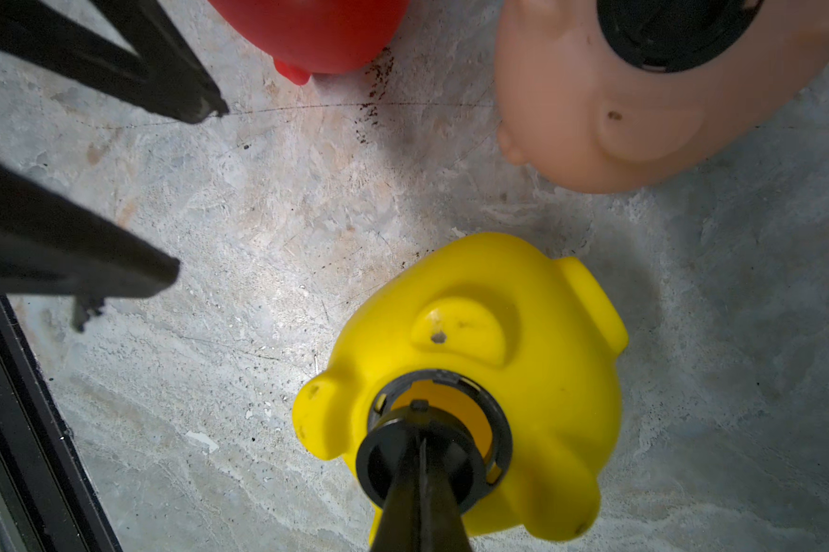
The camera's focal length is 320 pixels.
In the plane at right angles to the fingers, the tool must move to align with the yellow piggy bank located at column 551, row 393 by 4 cm to the right and 2 cm up.
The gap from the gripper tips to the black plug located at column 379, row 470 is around 1 cm.
